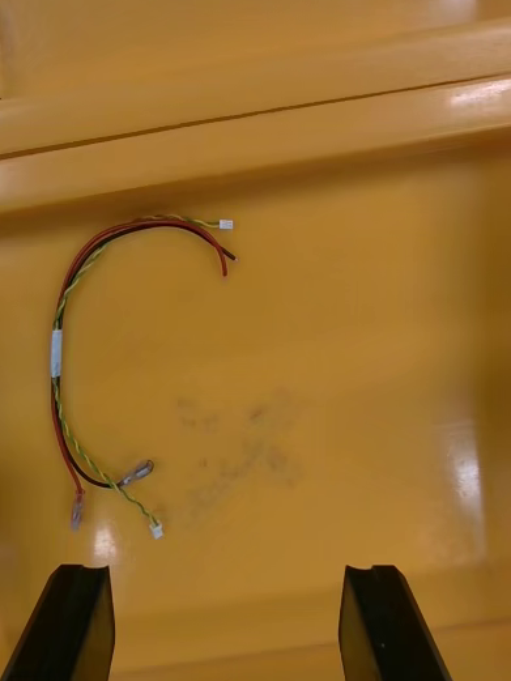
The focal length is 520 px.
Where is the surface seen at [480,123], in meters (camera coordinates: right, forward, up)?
(0.069, 0.159, 0.067)

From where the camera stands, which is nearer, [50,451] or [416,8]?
[416,8]

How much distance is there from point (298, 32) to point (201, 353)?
0.143 meters

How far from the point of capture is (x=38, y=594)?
0.921ft

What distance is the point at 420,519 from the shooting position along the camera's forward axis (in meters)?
0.284

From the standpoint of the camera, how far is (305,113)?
0.155m

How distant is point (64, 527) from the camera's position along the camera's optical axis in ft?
0.879

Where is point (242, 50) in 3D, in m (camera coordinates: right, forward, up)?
(-0.005, 0.205, 0.117)

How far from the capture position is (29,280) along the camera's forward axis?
0.227m

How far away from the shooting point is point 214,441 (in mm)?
259

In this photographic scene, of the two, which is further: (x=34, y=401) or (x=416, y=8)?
(x=34, y=401)

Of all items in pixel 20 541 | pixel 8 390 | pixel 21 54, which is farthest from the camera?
pixel 20 541

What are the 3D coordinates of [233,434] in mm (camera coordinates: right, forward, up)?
(-11, 258, -47)

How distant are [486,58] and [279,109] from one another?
0.208ft

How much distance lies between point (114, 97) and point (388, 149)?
8.6 centimetres

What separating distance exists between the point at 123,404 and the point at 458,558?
20.4 centimetres

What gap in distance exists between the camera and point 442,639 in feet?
1.006

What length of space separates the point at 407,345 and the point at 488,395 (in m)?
0.052

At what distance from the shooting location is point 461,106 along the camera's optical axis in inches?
6.20

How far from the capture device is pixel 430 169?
0.226 meters

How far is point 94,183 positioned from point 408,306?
0.154 m

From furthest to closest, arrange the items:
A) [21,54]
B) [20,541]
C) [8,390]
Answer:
1. [20,541]
2. [8,390]
3. [21,54]

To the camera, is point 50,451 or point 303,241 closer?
point 303,241
